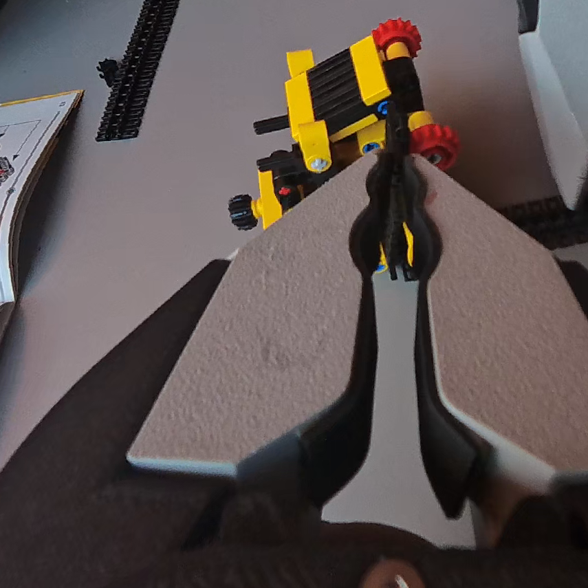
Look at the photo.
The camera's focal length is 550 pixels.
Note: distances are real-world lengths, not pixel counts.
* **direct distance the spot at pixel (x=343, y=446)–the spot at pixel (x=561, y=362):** 3 cm
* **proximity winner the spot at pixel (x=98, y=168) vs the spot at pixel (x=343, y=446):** the spot at pixel (x=343, y=446)
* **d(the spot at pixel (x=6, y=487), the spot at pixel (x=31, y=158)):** 24 cm
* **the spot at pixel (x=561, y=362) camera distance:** 7 cm
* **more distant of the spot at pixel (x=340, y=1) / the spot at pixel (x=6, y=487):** the spot at pixel (x=340, y=1)
